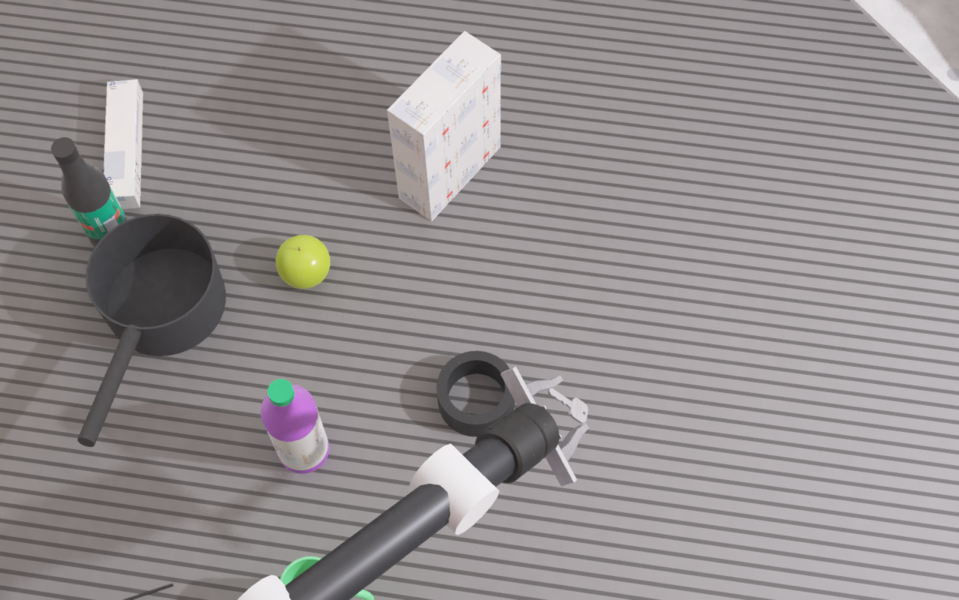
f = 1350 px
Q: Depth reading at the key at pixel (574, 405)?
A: 1.46 meters
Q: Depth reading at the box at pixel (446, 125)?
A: 1.75 meters
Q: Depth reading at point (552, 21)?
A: 2.06 meters
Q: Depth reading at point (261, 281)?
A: 1.88 meters
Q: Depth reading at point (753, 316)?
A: 1.85 meters
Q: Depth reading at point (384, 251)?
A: 1.90 meters
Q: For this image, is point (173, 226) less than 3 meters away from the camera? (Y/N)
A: Y
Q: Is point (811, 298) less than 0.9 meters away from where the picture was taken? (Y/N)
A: N
